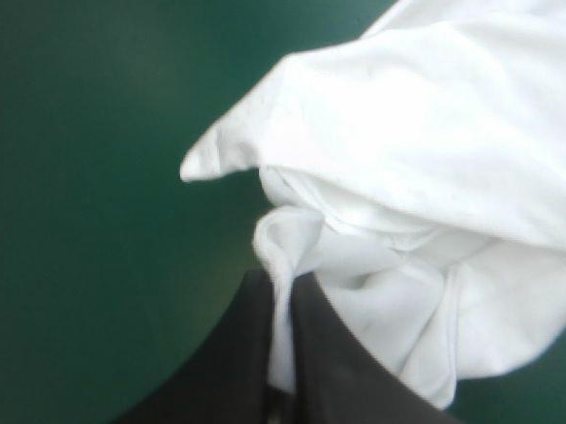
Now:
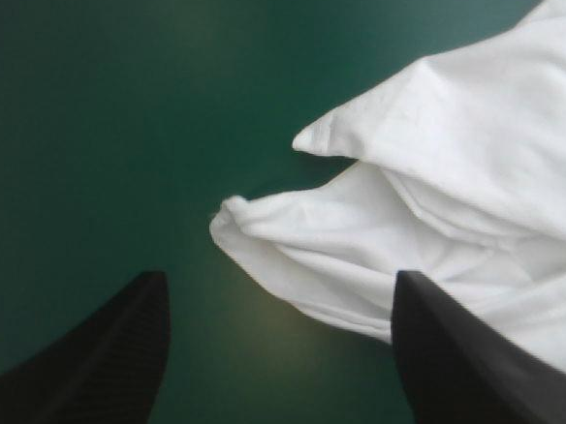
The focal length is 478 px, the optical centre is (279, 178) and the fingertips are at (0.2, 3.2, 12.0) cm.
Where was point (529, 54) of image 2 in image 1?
[386, 60]
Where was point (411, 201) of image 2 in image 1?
[318, 205]
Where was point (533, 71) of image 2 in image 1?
[391, 71]
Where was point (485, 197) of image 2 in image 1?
[378, 189]
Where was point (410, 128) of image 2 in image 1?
[296, 123]
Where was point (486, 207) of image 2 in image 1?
[382, 199]
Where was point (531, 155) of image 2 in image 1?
[406, 147]
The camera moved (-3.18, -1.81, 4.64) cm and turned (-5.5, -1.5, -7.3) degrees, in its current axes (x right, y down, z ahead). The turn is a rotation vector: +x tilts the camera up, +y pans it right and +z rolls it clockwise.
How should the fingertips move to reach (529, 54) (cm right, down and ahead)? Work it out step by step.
In image 1: (386, 60)
Lens distortion: small
With the camera's turn undone = (386, 60) rotated by (5.5, 1.5, 7.3) degrees = (420, 25)
Shift in x = 420 - 529 = -109 px
Pixels from centre = 420 - 279 = 141 px
Depth = (focal length * move right - pixels from centre * move ahead) / shift = (478 * (-3.18) - 141 * 4.64) / (-109) = (-1520.04 - 654.24) / (-109) = -2174.28 / (-109) = 19.9 cm
Right of the camera = (x - centre x) * depth / focal length = (529 - 279) * 19.9 / 478 = 10.4 cm
Down from the camera = (y - centre y) * depth / focal length = (54 - 178) * 19.9 / 478 = -5.2 cm
From the fingertips = (right, down, depth) - fingertips = (10.4, -5.2, 19.9) - (0.2, 3.2, 12.0) = (10.2, -8.4, 7.9) cm
If I closed now, would that point be between the fingertips? no
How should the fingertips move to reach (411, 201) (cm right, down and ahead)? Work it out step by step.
In image 1: (318, 205)
Lens distortion: small
With the camera's turn undone = (318, 205) rotated by (5.5, 1.5, 7.3) degrees = (330, 165)
Shift in x = 330 - 411 = -81 px
Pixels from centre = 330 - 279 = 51 px
Depth = (focal length * move right - pixels from centre * move ahead) / shift = (478 * (-3.18) - 51 * 4.64) / (-81) = (-1520.04 - 236.64) / (-81) = -1756.68 / (-81) = 21.7 cm
Right of the camera = (x - centre x) * depth / focal length = (411 - 279) * 21.7 / 478 = 6.0 cm
Down from the camera = (y - centre y) * depth / focal length = (201 - 178) * 21.7 / 478 = 1.0 cm
From the fingertips = (right, down, depth) - fingertips = (6.0, 1.0, 21.7) - (0.2, 3.2, 12.0) = (5.8, -2.2, 9.7) cm
If I closed now, would that point be between the fingertips? no
